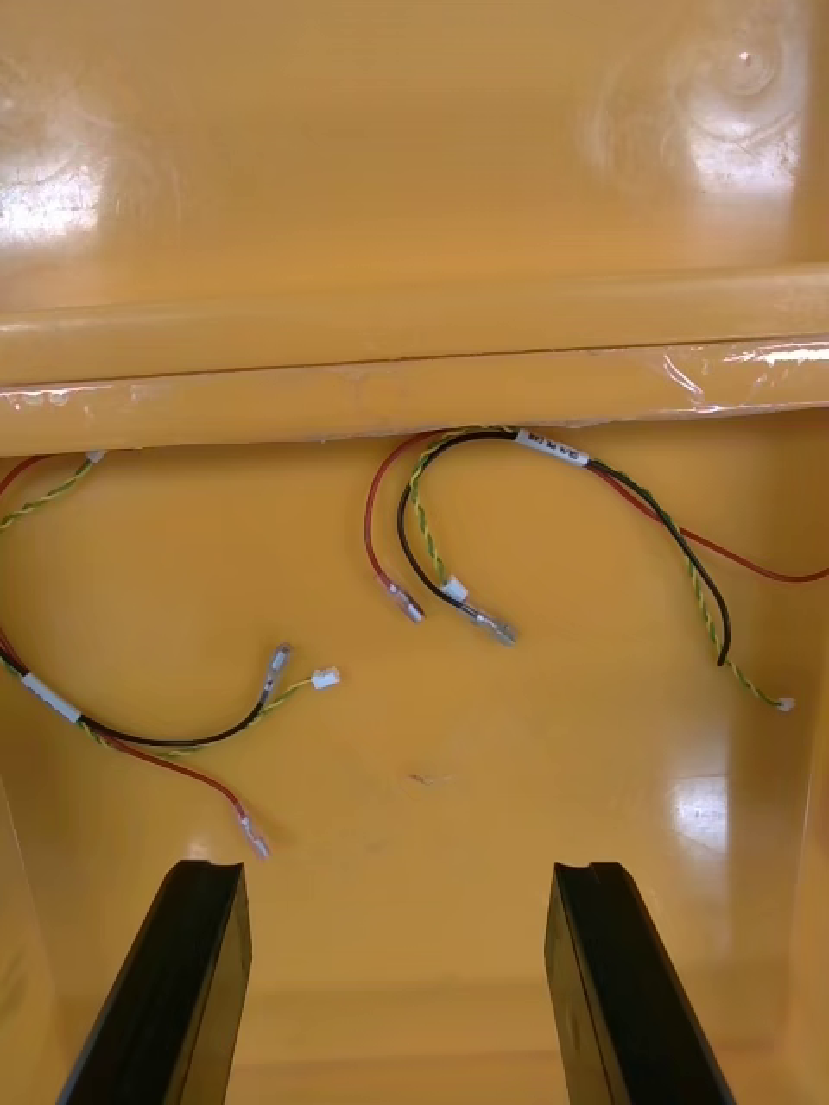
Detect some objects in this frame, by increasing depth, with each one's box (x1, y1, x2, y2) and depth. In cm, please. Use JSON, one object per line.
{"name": "wire cable harness", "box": [370, 426, 829, 711], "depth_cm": 23.3}
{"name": "wire cable harness", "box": [0, 451, 340, 858], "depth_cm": 24.7}

